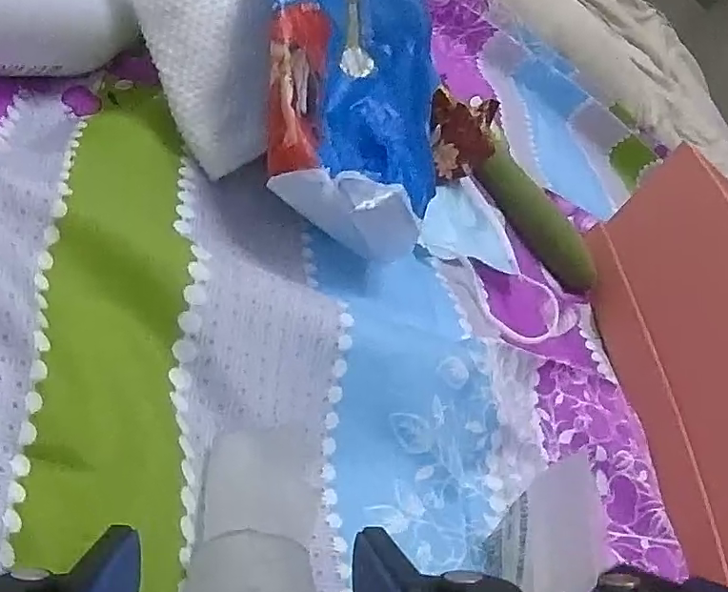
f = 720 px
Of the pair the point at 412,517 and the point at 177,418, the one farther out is the point at 412,517.
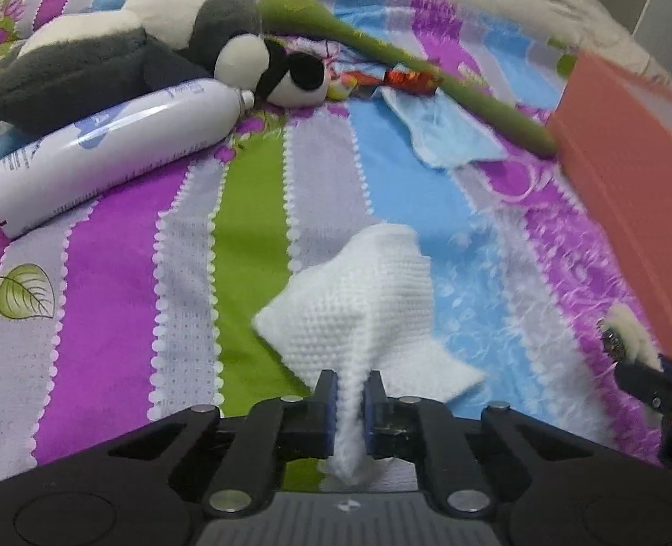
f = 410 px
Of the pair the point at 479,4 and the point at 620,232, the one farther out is the point at 479,4.
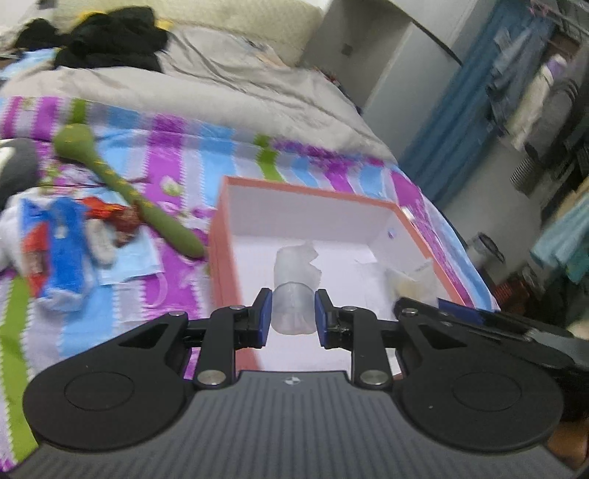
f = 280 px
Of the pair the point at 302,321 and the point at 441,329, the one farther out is the point at 302,321.
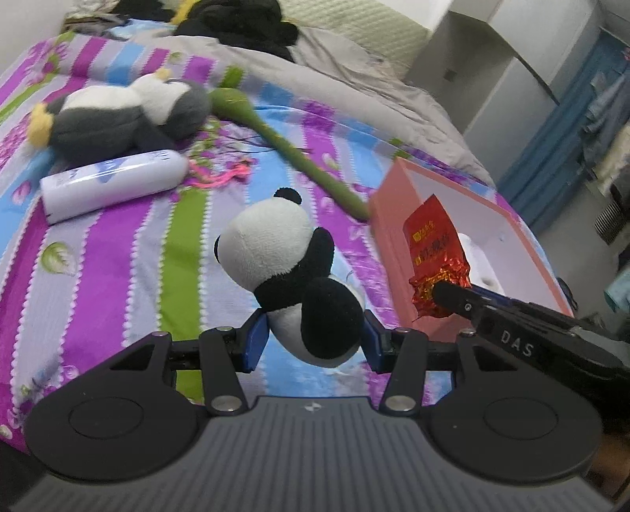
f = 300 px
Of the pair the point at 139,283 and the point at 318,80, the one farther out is the point at 318,80.
